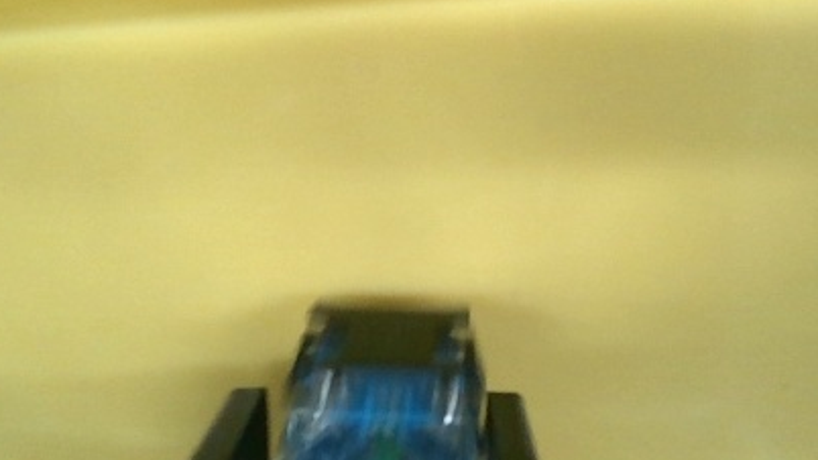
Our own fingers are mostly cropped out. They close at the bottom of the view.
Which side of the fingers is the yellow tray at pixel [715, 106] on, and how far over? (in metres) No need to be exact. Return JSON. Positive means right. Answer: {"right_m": 0.07}
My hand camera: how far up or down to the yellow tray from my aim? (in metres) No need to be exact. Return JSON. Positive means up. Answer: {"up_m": 0.07}
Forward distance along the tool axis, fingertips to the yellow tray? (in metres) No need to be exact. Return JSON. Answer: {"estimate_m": 0.01}
